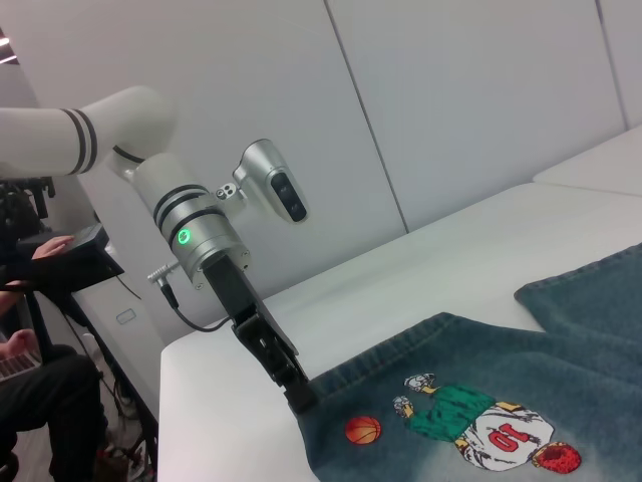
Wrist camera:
Q: Could you figure out which of the spot at 374,198 and the spot at 499,392 is farther away? Answer in a sentence.
A: Of the spot at 374,198 and the spot at 499,392, the one with the larger depth is the spot at 374,198.
Q: what depth is the spot at 410,173 at
Roughly is fine. Answer in a sentence.
A: From the viewpoint of this photo, the spot at 410,173 is 37 inches away.
Q: Which has the larger depth value, the spot at 443,431 or the spot at 512,118? Answer in a sentence.
A: Of the pair the spot at 443,431 and the spot at 512,118, the one farther out is the spot at 512,118.
Q: Can you tell how far the spot at 360,331 is from the camera? Roughly is fine. Answer in a sentence.
A: Relative to the camera, the spot at 360,331 sits at a depth of 26 inches.
Q: The spot at 512,118 is how far from the spot at 443,431? Roughly is fine. Answer in a sentence.
A: The 3D distance between the spot at 443,431 and the spot at 512,118 comes to 25 inches.
Q: Tell me the distance between the camera and the spot at 414,110. Roughly is fine. Answer in a sentence.
A: The camera is separated from the spot at 414,110 by 36 inches.
